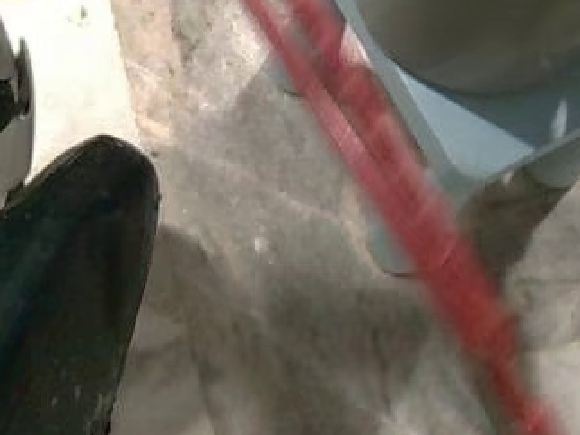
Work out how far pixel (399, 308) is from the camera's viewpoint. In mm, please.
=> 853 millimetres.
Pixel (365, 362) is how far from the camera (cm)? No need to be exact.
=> 83 centimetres.
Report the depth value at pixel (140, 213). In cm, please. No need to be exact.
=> 9 centimetres.
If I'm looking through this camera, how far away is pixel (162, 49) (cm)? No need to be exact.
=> 90 centimetres.
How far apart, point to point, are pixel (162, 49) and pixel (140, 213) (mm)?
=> 841 millimetres.
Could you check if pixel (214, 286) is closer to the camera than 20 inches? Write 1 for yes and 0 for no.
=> 0
